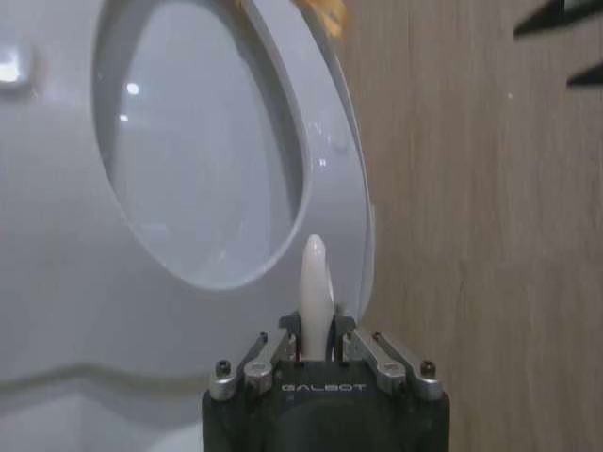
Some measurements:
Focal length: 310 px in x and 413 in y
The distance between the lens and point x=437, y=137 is 66 cm.
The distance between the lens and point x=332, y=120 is 38 cm.
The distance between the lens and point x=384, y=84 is 77 cm.
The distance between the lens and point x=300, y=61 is 38 cm.
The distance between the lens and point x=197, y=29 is 36 cm.
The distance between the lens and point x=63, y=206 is 19 cm.
